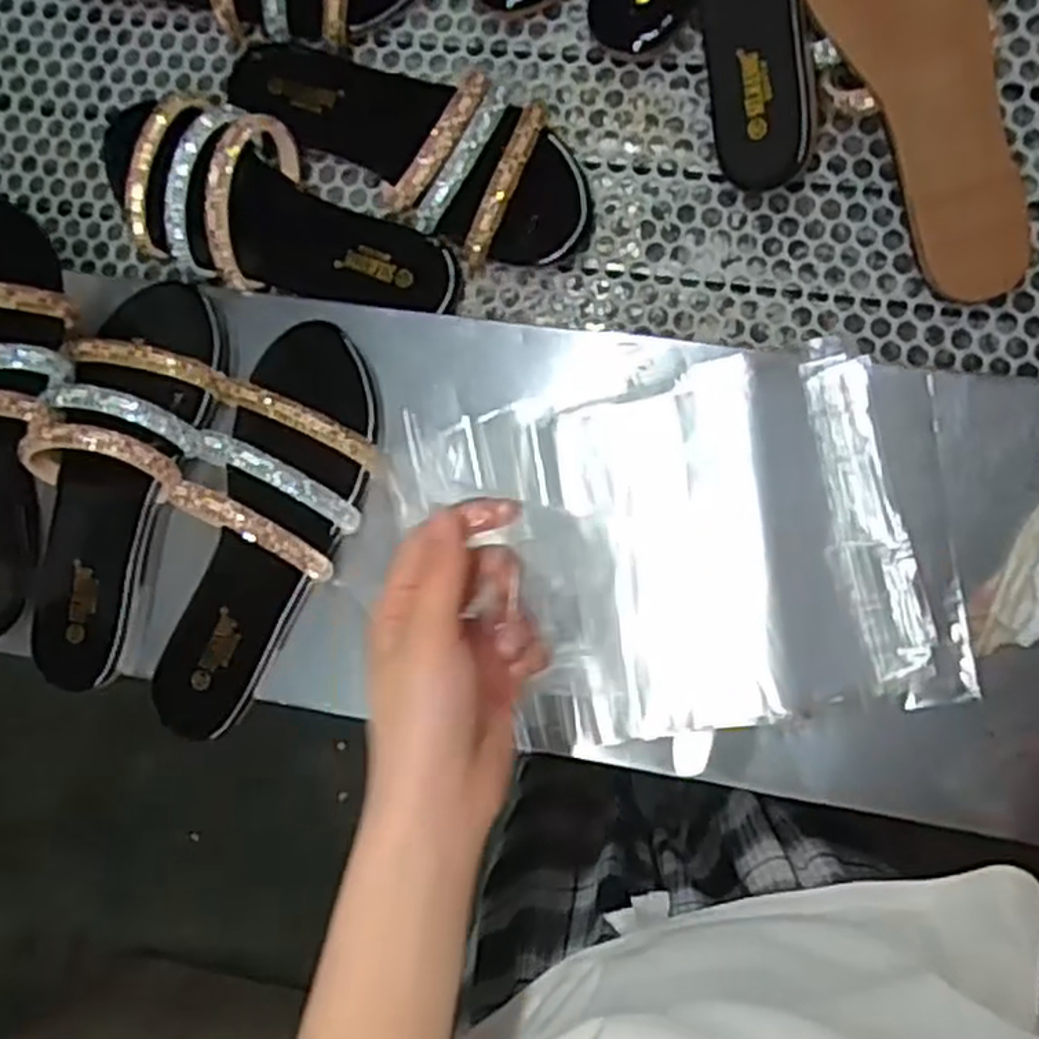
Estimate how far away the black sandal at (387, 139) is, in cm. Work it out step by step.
Edges: (251, 44), (587, 236)
True span ≈ 23.2 cm
Span in the image = √((587 − 251)² + (236 − 44)²) = 387 px
Focal length ≈ 930 px
Distance = focal length × true span / span in the image = 930 × 23.2 / 387 = 55.8 cm
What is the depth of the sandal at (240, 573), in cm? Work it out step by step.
Edges: (336, 325), (206, 739)
True span ≈ 24.3 cm
Span in the image = √((336 − 206)² + (739 − 325)²) = 434 px
Distance = focal length × true span / span in the image = 930 × 24.3 / 434 = 52.1 cm
